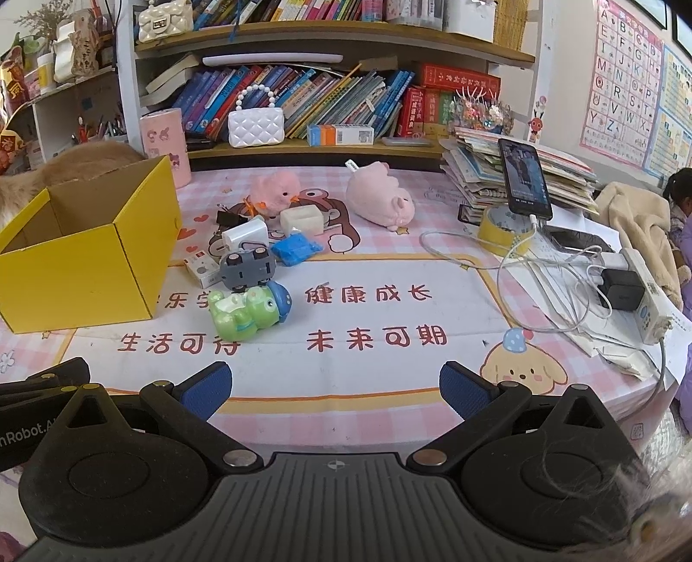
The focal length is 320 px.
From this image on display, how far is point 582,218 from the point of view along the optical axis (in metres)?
0.475

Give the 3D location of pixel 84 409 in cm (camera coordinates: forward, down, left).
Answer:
(6.2, 3.3, 6.6)

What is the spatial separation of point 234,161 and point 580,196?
0.749 m

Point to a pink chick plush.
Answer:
[277, 190]

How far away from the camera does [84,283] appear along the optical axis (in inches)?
10.09

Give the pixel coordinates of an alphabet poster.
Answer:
(623, 74)

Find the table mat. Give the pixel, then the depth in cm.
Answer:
(389,367), 27.7 cm

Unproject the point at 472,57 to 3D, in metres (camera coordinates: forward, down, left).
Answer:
(0.696, -0.666, -0.403)

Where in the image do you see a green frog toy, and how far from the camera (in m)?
(246, 313), 0.281 m

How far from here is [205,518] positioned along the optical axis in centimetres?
3.8

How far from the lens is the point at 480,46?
0.507m

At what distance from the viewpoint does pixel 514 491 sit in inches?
1.66

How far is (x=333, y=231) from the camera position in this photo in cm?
45.2

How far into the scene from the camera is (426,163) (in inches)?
27.85

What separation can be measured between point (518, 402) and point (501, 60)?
887 mm

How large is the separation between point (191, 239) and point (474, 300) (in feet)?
1.266

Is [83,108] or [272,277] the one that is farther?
[83,108]

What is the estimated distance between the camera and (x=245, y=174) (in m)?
0.630

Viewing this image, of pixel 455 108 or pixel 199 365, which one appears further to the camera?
pixel 455 108

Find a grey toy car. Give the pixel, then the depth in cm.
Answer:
[246,266], 33.4 cm

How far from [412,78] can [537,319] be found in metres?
0.666

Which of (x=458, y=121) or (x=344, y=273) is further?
(x=458, y=121)
